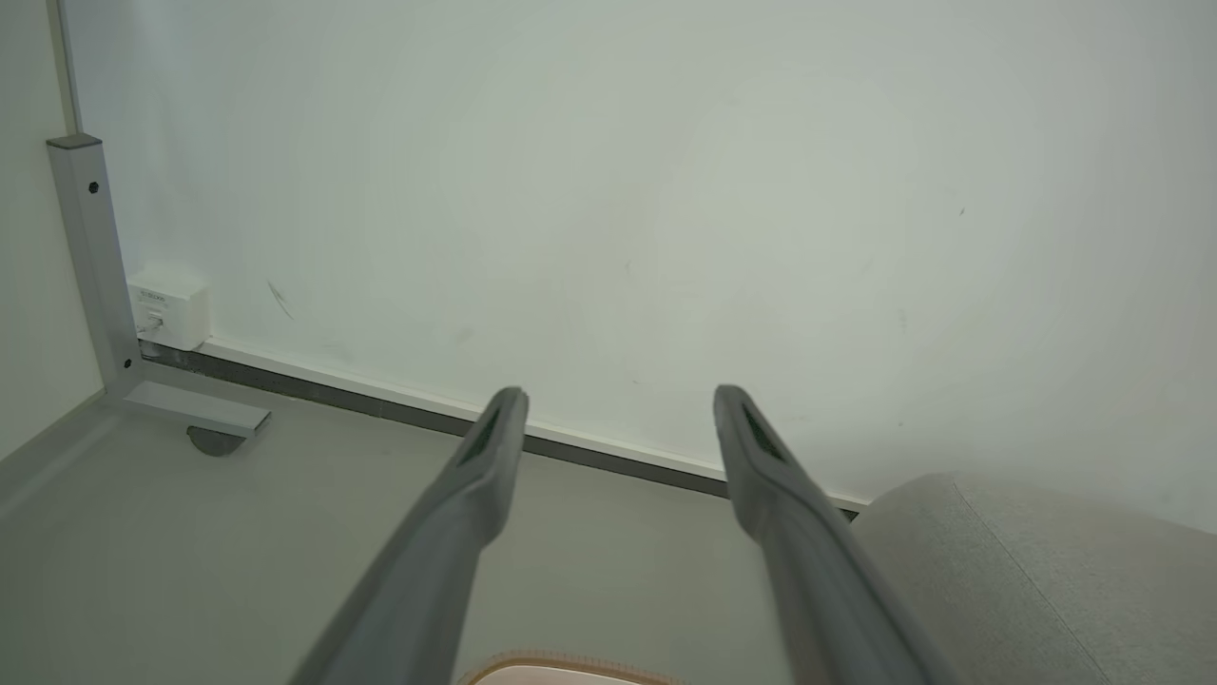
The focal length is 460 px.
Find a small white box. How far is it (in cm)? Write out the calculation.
Position in the image: (169, 306)
Opposite edges: (169, 264), (169, 346)
Apparent size = 346 - 264 = 82 px
True size ≈ 11.7 cm
Distance from the camera = focal length × true size / apparent size = 460 × 11.7 / 82 = 65.6 cm
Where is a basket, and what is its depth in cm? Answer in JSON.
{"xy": [561, 658], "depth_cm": 41.7}
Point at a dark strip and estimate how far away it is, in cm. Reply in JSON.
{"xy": [380, 404], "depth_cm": 75.2}
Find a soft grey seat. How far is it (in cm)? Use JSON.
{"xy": [1027, 581], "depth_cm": 44.2}
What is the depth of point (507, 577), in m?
0.617
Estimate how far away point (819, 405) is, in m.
0.780
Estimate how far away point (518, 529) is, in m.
0.683
